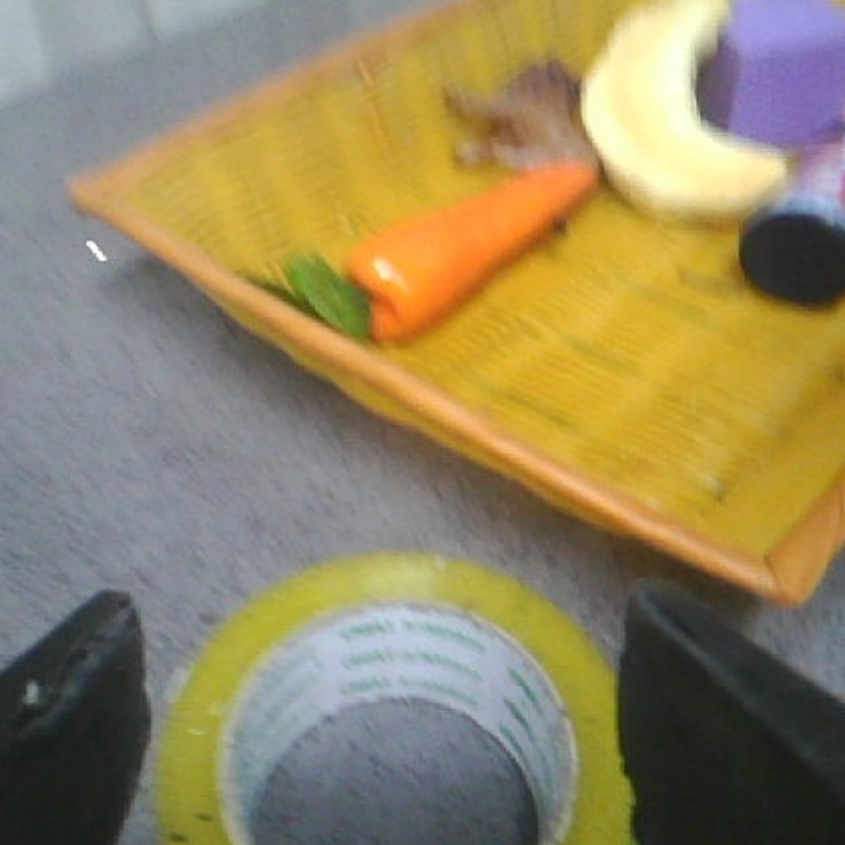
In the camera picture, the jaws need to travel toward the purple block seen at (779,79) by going up.
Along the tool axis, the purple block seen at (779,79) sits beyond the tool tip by 0.38 meters.
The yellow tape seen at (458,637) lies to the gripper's right.
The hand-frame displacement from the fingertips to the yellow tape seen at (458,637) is 0.02 meters right, 0.07 meters down and 0.13 meters forward.
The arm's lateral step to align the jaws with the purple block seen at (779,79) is 0.19 meters right.
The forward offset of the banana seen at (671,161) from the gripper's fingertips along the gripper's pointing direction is 0.35 meters.
